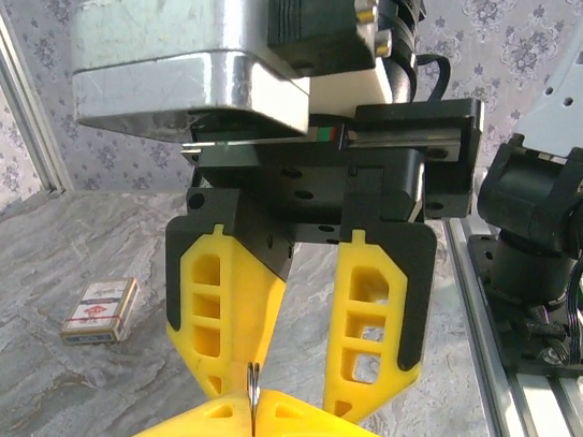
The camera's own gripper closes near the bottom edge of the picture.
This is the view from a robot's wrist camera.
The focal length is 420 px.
Could you tell me how far to the left or right the card box at 101,309 is from the fingers? In cm, please.

15.7 cm left.

Going 40 cm along the direction the fingers point: short of the card box at 101,309 still? (yes/no)

No.

